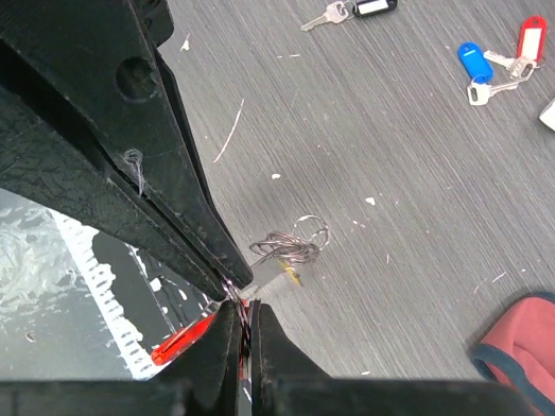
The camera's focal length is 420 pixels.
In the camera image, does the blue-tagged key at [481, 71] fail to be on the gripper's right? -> No
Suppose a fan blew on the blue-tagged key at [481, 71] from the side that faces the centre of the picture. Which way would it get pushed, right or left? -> Right
